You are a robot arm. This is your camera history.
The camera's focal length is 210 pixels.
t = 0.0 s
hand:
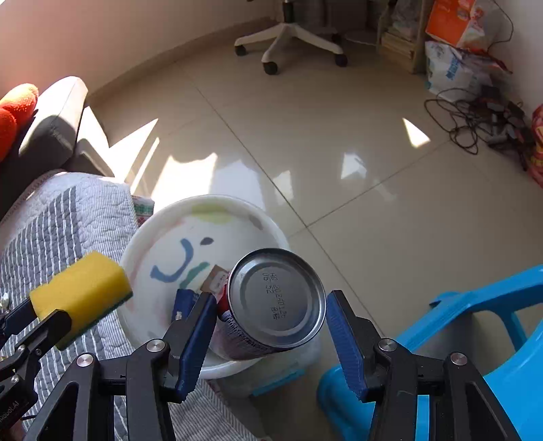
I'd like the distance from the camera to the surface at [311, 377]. 403 mm
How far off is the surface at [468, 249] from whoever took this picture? 482 mm
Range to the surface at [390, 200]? 567 mm
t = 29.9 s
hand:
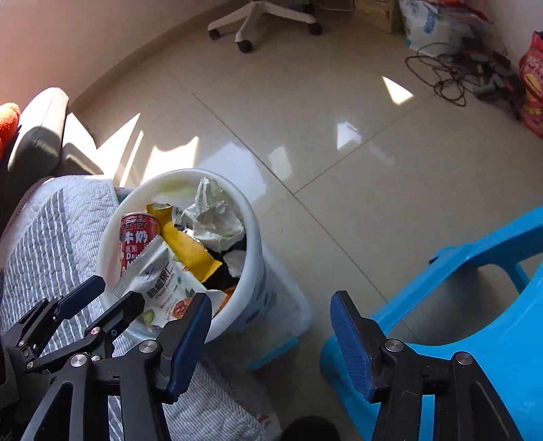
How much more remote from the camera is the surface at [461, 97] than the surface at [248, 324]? 274 mm
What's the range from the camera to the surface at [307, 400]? 380 mm
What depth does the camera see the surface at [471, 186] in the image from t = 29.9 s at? 475 mm
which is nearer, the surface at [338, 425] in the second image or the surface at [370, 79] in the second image The surface at [338, 425] in the second image
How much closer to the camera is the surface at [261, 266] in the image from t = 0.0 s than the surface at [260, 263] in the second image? 92 mm
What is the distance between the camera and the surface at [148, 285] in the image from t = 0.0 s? 251 mm
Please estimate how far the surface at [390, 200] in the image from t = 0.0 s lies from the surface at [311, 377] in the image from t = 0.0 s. 458 mm
